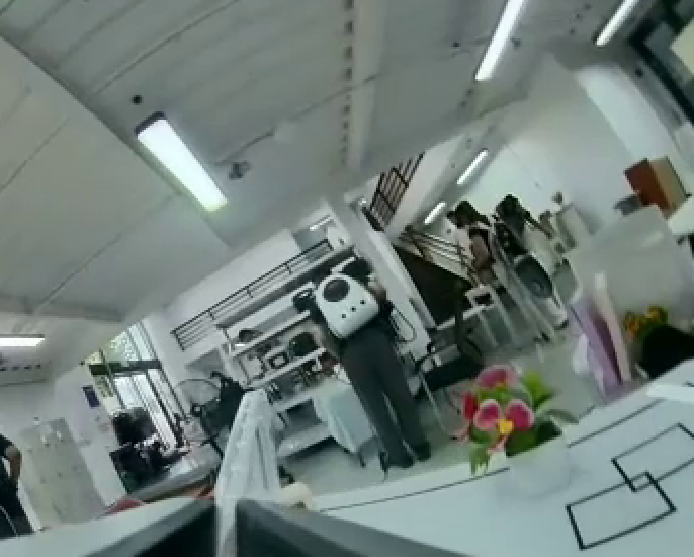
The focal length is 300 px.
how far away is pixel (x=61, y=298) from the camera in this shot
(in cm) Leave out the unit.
237.8
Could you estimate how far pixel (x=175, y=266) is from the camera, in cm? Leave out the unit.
348.9
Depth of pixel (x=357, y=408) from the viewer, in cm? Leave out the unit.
229.4
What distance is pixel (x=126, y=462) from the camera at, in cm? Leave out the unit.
303.9
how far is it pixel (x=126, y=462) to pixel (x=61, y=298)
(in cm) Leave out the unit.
261.0
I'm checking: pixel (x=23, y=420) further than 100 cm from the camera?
Yes
